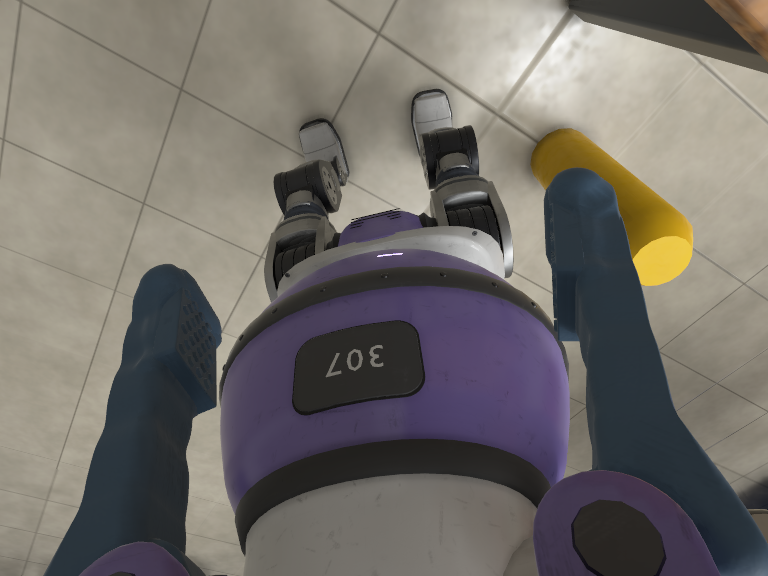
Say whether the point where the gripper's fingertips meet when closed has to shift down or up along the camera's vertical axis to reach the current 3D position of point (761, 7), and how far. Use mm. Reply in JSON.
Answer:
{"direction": "up", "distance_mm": 265}

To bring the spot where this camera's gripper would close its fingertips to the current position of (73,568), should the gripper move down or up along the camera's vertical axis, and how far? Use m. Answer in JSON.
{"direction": "down", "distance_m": 0.050}

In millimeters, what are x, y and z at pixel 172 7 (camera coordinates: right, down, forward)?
(-534, -709, 1148)

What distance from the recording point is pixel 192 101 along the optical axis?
1280mm

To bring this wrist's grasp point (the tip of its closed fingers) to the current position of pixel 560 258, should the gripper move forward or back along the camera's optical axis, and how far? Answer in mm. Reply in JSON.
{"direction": "back", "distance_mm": 40}

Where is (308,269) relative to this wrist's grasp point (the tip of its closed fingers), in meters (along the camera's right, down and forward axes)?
(-0.121, -0.022, 0.618)

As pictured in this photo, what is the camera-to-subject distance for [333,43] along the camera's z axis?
1205 millimetres

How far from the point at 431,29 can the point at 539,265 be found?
863mm

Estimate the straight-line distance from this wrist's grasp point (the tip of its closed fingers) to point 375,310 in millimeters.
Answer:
301

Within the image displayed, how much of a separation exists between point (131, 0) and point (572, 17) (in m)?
1.124

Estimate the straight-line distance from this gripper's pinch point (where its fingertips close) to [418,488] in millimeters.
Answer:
243

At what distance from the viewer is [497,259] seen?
30.18 inches

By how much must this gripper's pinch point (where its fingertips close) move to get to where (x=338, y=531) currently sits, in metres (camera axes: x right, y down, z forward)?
(-0.027, 0.176, 0.176)

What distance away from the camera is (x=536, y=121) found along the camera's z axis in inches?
52.69

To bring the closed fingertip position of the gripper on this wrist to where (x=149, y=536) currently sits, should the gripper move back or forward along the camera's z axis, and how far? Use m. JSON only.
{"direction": "back", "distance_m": 0.062}

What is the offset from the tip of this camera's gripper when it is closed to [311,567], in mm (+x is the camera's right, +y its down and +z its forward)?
(-43, 194, 165)

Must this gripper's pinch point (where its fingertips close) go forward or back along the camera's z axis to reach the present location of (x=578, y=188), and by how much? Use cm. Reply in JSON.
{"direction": "back", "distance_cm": 2.5}

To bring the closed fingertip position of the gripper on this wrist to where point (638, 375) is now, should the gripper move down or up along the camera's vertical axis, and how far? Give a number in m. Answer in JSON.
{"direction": "down", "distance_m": 0.022}

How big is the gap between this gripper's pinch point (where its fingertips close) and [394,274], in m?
0.331

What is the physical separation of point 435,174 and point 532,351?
623mm
